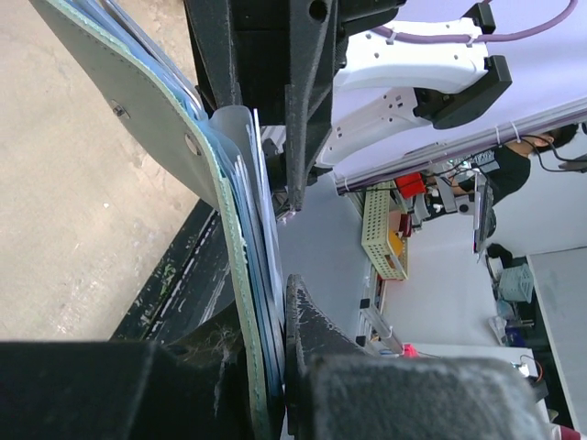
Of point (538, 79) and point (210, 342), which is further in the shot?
point (538, 79)

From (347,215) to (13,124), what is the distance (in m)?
0.808

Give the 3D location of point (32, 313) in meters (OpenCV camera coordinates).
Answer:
(-0.254, 0.086, 0.337)

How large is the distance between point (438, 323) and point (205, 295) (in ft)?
9.032

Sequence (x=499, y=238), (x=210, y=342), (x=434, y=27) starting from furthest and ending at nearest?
1. (x=499, y=238)
2. (x=434, y=27)
3. (x=210, y=342)

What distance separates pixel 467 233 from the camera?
130.34 inches

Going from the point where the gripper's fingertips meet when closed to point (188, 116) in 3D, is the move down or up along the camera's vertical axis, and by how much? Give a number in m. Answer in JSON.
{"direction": "up", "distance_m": 0.054}

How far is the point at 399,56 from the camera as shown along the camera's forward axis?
0.341 m

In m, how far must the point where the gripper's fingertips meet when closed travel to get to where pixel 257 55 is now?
0.112

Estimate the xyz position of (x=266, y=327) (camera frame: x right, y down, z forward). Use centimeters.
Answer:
(-0.8, 2.6, 8.8)

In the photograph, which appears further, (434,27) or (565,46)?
(565,46)

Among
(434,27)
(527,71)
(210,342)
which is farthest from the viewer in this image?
(527,71)

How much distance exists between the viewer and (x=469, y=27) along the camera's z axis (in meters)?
0.366

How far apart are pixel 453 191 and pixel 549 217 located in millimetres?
2448

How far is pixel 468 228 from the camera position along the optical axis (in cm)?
333.6

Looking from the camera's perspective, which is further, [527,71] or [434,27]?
[527,71]

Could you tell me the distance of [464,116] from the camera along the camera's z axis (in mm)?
448

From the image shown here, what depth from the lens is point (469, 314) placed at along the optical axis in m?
2.785

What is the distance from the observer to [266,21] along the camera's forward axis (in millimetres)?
166

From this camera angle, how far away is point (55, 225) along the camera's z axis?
0.372 m

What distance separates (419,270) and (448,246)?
1.183ft

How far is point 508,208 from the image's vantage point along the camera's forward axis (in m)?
2.869

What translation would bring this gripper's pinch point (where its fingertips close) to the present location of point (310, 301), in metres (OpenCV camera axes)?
(0.012, 0.001, -0.031)

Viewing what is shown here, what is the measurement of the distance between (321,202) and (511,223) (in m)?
2.699

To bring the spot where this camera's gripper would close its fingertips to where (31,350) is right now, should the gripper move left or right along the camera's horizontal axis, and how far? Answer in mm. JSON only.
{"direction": "left", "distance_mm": 17}

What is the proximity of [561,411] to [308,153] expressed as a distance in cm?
311.8

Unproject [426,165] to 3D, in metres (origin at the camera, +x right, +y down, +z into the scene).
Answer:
(0.330, -0.148, 0.910)
